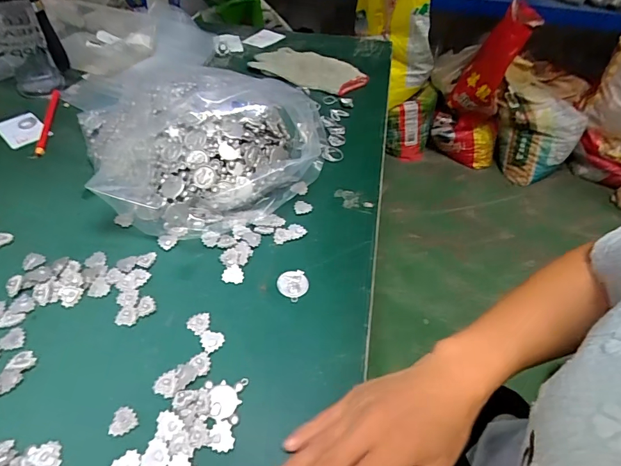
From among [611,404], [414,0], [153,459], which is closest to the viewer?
[611,404]

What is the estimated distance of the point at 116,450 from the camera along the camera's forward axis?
11.46 inches

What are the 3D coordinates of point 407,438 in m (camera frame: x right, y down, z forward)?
(0.061, 0.131, 0.279)

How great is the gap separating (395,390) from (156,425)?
0.176m

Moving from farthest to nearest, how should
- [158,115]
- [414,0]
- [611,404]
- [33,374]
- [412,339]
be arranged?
[414,0] → [412,339] → [158,115] → [33,374] → [611,404]

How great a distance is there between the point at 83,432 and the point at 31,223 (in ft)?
0.795

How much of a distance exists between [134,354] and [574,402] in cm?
30.3

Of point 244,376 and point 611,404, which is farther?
point 244,376

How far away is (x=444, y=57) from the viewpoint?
166.8 cm

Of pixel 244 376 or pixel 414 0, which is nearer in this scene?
pixel 244 376

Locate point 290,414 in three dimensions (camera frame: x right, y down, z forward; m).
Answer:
(-0.016, 0.136, 0.320)

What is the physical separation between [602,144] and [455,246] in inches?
30.94

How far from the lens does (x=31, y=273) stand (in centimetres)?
37.5

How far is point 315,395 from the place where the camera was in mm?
335

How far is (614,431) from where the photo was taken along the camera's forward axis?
7.93 inches

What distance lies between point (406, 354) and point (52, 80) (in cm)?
104.5

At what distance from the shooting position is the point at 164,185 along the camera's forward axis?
0.430 meters

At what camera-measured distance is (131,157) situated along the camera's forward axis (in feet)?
1.509

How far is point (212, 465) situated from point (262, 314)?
0.410ft

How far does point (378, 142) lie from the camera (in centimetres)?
57.4

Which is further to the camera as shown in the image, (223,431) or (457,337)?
(457,337)

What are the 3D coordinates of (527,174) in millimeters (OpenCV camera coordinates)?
(858, -238, 1721)

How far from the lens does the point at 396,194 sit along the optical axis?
1649 mm
